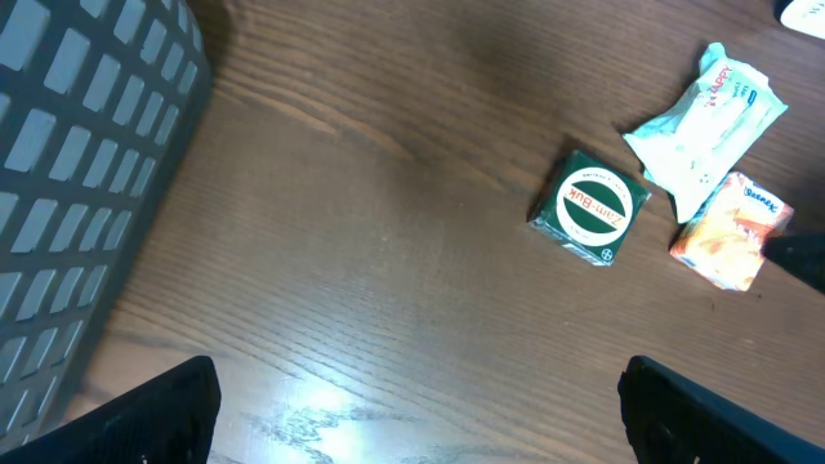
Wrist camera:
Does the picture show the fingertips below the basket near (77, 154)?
Yes.
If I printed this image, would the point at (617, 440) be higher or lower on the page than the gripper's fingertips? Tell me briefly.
The point at (617, 440) is lower in the image.
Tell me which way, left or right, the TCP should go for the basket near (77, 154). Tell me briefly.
Pretty sure it's left.
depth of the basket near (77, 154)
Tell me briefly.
About 19.5 cm.
